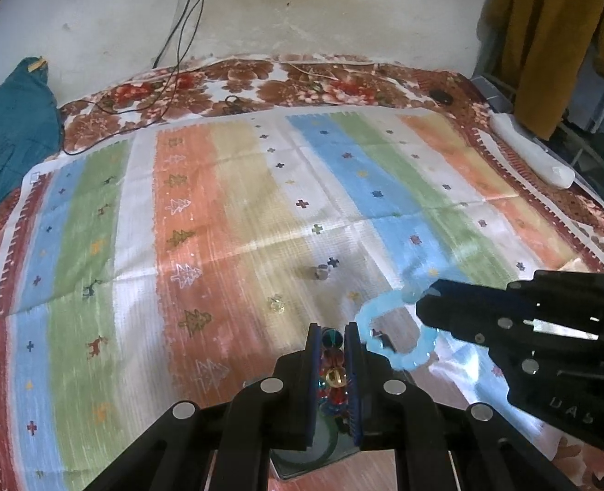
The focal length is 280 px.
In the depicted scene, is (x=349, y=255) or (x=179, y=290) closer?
(x=179, y=290)

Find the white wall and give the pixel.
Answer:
[349,10]

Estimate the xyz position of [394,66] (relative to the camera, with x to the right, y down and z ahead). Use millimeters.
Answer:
(347, -726, 929)

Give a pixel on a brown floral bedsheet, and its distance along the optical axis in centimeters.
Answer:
(327, 83), 79.3 centimeters

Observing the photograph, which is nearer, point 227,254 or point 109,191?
point 227,254

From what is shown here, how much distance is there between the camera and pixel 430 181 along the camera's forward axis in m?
0.543

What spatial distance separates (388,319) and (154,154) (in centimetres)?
52.5

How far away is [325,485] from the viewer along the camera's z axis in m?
0.194

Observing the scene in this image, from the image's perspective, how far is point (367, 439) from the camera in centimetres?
6.1

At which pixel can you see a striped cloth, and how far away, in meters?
[243,218], 0.415 meters

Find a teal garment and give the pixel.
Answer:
(8, 135)

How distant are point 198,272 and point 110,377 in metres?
0.176

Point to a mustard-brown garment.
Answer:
(553, 38)

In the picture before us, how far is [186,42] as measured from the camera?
2.258ft

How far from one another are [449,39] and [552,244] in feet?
3.244

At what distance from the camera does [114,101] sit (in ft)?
2.127

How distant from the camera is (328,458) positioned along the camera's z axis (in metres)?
0.215

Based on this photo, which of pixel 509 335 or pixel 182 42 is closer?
pixel 509 335

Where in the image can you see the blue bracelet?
(387,333)

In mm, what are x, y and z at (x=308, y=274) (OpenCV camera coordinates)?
(9, 37, 361)

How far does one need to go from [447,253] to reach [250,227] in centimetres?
30.7

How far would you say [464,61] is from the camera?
3.137 ft

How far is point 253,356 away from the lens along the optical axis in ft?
0.940
